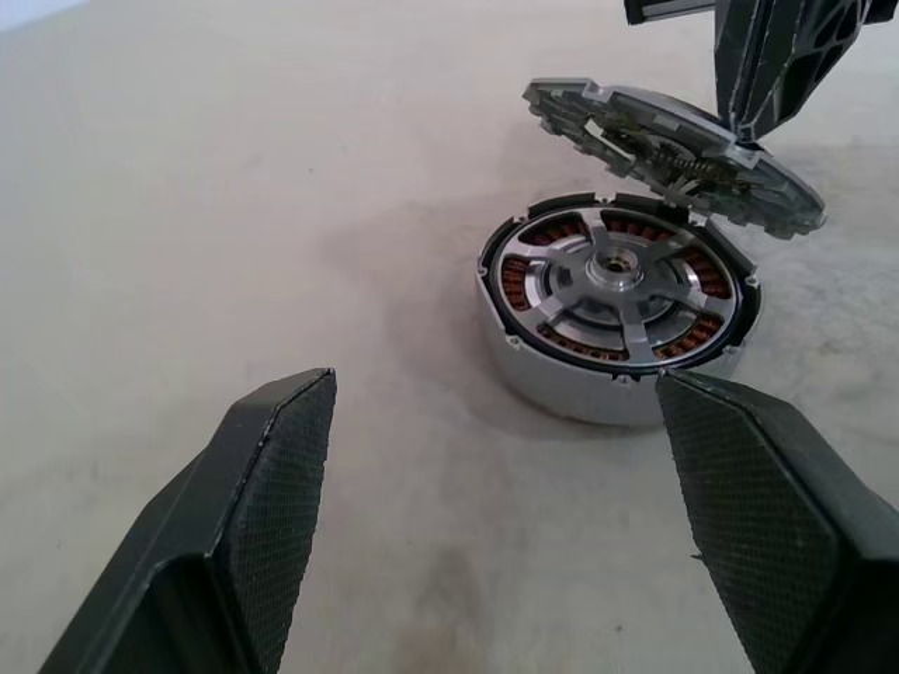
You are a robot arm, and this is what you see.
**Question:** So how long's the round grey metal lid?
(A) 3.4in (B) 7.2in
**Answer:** A

